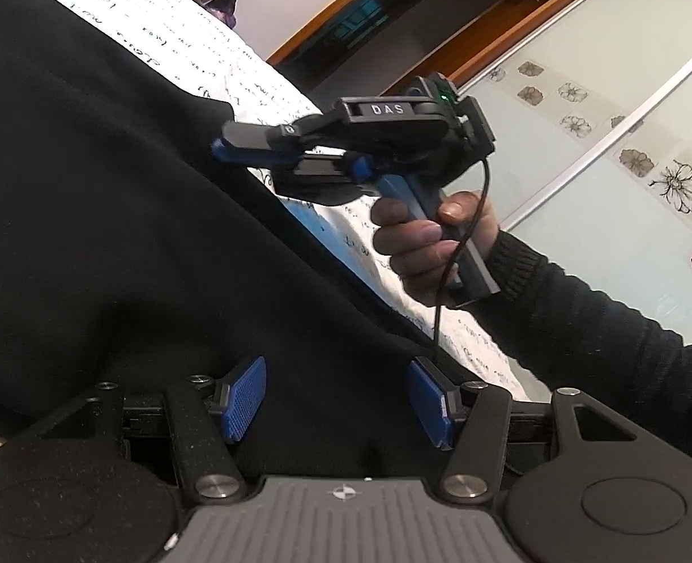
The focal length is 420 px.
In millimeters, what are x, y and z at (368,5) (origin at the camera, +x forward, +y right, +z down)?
(3189, 213, -2439)

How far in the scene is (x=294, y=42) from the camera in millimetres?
2514

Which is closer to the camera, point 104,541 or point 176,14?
point 104,541

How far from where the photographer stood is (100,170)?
14.2 cm

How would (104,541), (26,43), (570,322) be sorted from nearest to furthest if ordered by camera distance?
(104,541) < (26,43) < (570,322)

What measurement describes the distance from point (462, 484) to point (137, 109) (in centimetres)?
22.0

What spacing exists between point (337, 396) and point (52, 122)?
0.17 m

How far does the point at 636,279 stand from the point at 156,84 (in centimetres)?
105.1

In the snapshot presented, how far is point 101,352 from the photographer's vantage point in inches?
4.34

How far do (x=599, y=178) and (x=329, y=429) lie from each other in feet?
3.94

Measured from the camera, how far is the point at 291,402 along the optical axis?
6.46 inches

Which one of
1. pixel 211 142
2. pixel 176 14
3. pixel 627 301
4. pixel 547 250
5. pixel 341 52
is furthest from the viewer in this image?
pixel 341 52

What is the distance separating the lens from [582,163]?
1.10 m

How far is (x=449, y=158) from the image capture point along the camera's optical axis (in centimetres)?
31.0

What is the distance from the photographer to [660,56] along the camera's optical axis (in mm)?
1011

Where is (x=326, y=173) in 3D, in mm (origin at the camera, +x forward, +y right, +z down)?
(306, -14, -79)

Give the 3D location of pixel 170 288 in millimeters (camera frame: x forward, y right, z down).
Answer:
(139, -61, 3)

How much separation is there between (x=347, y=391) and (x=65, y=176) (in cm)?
15.0

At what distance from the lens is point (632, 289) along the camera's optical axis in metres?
0.86

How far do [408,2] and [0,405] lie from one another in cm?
409.9

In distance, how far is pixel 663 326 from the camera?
76.3 cm

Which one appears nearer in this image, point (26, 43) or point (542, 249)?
point (26, 43)

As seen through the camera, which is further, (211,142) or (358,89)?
(358,89)
